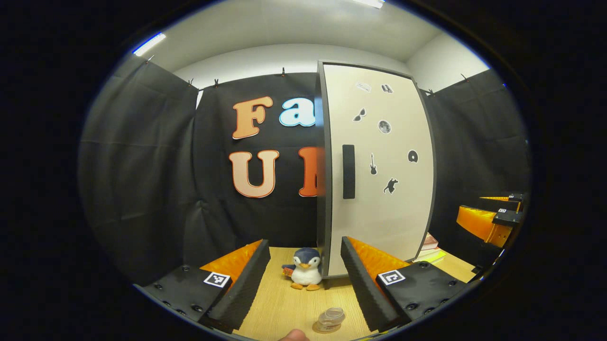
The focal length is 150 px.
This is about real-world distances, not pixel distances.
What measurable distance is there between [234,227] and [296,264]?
0.625 metres

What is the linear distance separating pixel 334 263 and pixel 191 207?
2.807ft

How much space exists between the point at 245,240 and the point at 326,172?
85.9cm

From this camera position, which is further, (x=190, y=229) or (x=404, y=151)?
(x=190, y=229)

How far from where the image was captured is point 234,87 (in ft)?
2.962

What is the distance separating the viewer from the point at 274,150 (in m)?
0.871

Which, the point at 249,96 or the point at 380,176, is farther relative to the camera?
the point at 249,96

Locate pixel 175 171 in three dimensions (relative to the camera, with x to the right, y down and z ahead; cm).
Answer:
(-73.2, -0.8, 64.8)

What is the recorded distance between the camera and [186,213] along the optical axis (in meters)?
0.680

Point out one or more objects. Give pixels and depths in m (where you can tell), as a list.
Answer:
- small clear jar [331, 318]
- penguin toy [305, 274]: 0.451 m
- cabinet door [379, 166]: 0.371 m
- wooden bench [285, 308]

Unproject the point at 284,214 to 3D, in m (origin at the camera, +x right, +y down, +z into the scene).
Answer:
(-0.110, 0.282, 0.862)

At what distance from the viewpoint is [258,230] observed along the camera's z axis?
0.875 m

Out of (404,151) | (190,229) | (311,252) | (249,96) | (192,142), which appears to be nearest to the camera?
(404,151)

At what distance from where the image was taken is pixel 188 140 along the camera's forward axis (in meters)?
0.755

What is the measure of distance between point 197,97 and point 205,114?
25.8 cm

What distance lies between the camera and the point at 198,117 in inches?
32.53

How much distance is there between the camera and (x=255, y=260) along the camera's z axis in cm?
10.2

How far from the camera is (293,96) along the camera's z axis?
3.035ft
